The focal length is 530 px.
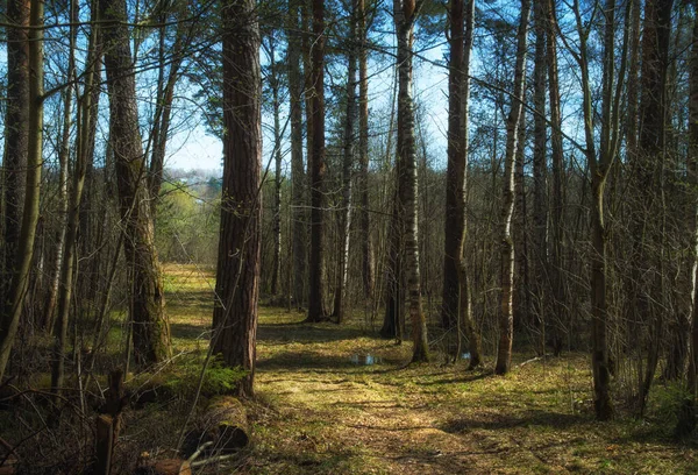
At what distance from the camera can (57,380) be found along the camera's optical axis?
4531 mm

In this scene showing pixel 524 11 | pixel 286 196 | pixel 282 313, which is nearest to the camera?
pixel 524 11

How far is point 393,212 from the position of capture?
10922 millimetres

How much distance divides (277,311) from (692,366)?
1252cm

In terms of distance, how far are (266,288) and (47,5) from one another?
17656 millimetres

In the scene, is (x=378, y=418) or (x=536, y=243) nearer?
(x=378, y=418)

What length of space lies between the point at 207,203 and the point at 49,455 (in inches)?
102

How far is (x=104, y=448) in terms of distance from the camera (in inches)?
131

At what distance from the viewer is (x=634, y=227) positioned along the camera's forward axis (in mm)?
6484

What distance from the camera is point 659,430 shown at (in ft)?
16.9

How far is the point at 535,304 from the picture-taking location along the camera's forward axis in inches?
456

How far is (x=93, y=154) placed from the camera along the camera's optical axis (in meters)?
5.34

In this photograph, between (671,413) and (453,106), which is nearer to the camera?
(671,413)

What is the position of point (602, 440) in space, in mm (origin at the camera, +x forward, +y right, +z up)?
(5062, 2396, -1923)

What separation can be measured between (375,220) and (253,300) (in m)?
9.64

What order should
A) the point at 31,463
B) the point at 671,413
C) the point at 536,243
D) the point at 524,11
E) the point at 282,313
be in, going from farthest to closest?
the point at 282,313 > the point at 536,243 > the point at 524,11 > the point at 671,413 > the point at 31,463

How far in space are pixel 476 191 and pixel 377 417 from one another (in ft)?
47.1

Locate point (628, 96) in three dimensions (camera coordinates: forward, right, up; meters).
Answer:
(7.18, 3.76, 1.90)

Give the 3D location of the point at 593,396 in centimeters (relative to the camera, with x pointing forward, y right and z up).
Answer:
(588, 269, -175)

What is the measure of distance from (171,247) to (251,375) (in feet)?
6.40

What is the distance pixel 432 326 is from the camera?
40.8ft

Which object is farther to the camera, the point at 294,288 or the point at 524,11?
the point at 294,288

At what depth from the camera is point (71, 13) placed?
4.40m
